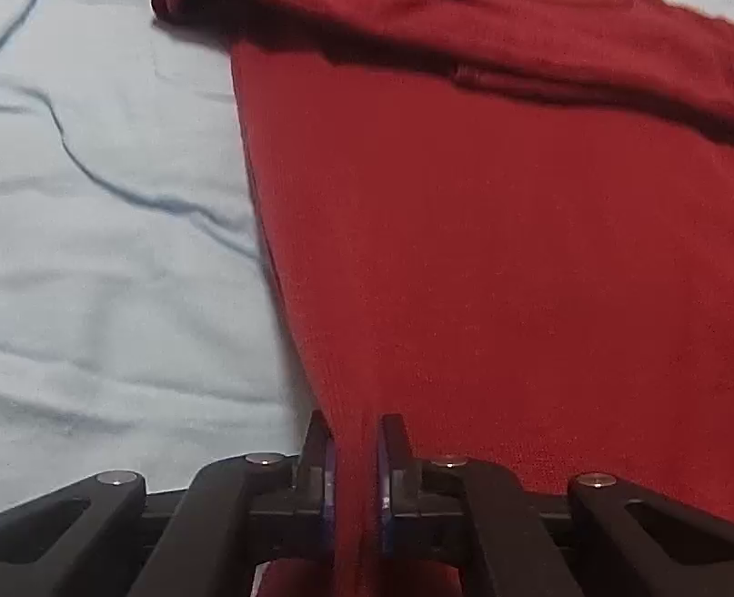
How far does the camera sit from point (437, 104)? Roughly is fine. Around 32 centimeters.
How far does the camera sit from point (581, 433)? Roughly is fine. Around 17 centimeters.
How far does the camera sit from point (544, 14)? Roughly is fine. Around 40 centimeters.
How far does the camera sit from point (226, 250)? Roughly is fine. Around 23 centimeters.
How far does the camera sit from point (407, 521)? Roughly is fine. Around 10 centimeters.
